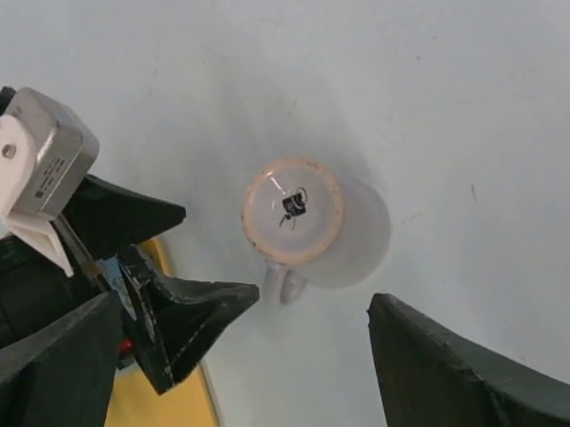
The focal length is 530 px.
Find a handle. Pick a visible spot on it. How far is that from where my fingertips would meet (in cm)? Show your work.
Where the fingertips would meet: pixel (244, 304), depth ≈ 14.9 cm
Handle: pixel (283, 284), depth ≈ 41.4 cm
Forward = object depth - fingertip depth = 41.4 - 14.9 = 26.5 cm
Right of the fingertips ≈ 2.8 cm
Down from the fingertips ≈ 1.4 cm
Total distance = sqrt(forward^2 + right^2 + down^2) = sqrt(26.5^2 + 2.8^2 + 1.4^2) = 26.7 cm
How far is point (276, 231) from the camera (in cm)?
32.5
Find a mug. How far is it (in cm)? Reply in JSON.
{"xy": [318, 224], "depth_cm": 31.1}
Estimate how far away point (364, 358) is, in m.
0.382
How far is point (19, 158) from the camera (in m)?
0.202
